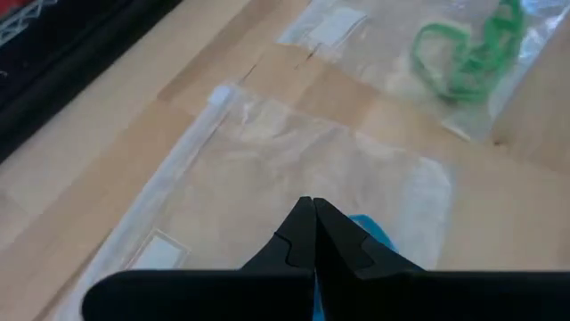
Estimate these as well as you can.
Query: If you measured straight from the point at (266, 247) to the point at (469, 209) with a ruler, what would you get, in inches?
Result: I'd say 5.1 inches.
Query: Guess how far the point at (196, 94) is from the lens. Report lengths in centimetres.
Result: It's roughly 19.8 centimetres from the lens.
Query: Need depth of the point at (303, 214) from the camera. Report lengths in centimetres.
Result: About 8.8 centimetres.
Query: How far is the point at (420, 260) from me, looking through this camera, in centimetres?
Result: Estimated at 14.1 centimetres.
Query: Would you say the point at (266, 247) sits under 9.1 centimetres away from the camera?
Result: yep
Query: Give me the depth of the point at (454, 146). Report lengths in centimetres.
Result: 16.7 centimetres from the camera.
